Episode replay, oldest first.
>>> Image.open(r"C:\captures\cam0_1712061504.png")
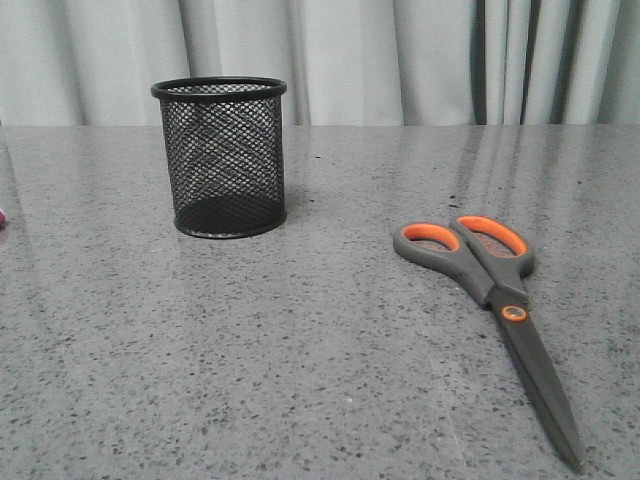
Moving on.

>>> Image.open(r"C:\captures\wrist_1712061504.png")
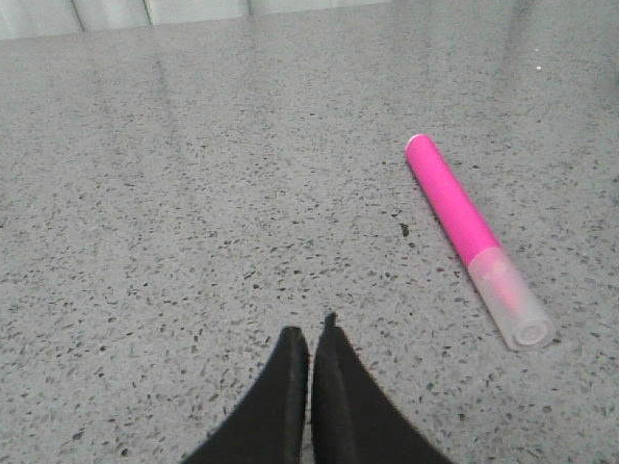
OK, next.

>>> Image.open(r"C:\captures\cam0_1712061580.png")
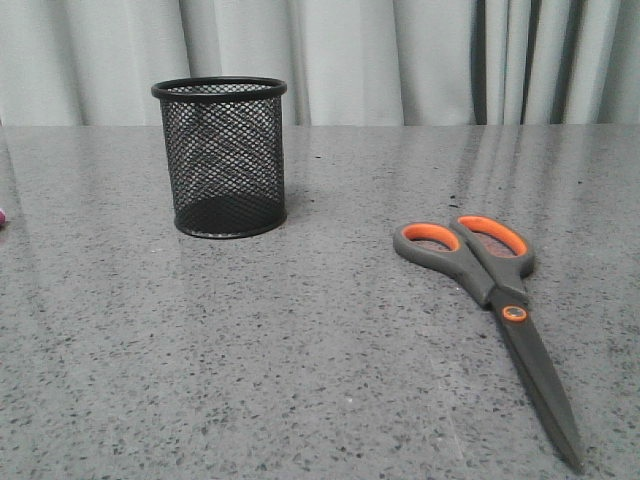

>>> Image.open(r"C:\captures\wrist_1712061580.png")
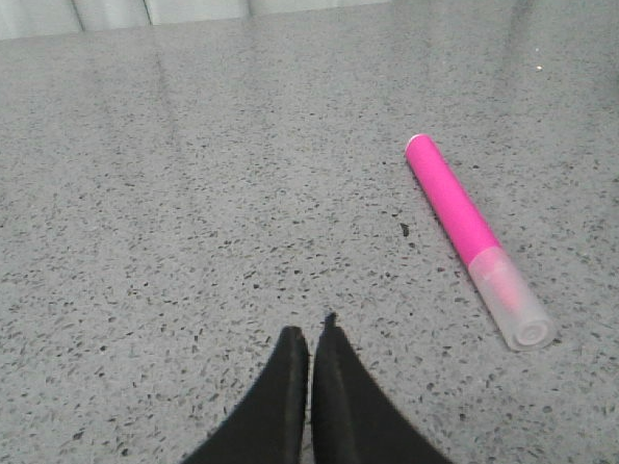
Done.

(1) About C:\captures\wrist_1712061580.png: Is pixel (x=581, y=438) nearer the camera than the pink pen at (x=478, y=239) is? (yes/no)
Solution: Yes.
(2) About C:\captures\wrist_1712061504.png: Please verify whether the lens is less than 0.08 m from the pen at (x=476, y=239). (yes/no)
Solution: No.
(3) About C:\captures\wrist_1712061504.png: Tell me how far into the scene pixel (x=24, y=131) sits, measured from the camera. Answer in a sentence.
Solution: Relative to the camera, pixel (x=24, y=131) sits at a depth of 0.340 m.
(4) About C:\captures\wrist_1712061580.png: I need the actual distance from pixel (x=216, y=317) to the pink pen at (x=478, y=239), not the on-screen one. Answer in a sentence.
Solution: Measured point to point, pixel (x=216, y=317) and the pink pen at (x=478, y=239) are 0.101 m apart.
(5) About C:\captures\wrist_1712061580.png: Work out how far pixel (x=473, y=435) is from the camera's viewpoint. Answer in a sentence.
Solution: From where the picture was taken, pixel (x=473, y=435) is about 0.145 m away.
